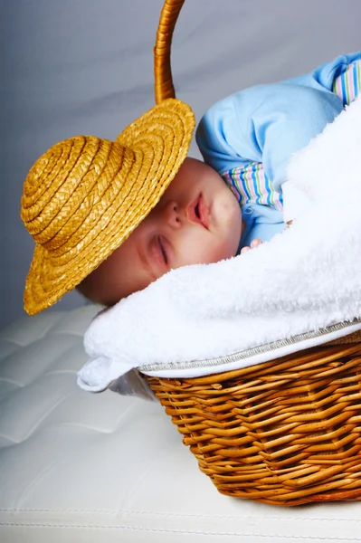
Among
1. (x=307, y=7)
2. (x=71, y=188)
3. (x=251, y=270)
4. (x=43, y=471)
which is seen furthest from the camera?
(x=307, y=7)

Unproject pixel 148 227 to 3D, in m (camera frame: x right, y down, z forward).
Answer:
(-0.05, -0.07, 1.14)

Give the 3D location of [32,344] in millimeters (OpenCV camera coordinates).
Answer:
(-351, 172, 1792)

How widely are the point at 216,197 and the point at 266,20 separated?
1128 mm

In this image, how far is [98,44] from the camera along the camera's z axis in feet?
7.29

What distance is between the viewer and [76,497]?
1.15 meters

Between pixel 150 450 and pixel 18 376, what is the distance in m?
0.54

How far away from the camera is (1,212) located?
2.29 metres

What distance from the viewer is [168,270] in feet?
3.77

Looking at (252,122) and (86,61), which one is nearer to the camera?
(252,122)

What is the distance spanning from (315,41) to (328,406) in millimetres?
1480

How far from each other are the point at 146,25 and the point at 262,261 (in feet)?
5.15

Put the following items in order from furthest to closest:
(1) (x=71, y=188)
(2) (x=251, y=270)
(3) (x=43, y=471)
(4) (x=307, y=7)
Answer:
(4) (x=307, y=7), (3) (x=43, y=471), (1) (x=71, y=188), (2) (x=251, y=270)

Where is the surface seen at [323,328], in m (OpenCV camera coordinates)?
(0.15, 0.06, 0.82)

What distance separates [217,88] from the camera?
218cm

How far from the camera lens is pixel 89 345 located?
104 centimetres

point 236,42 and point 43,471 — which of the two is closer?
point 43,471

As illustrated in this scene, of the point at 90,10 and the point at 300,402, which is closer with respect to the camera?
the point at 300,402

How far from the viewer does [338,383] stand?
0.85 meters

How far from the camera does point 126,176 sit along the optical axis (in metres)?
1.06

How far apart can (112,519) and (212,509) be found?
0.16 m

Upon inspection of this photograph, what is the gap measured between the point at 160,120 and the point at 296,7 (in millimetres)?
1097

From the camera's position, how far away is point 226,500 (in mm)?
1026
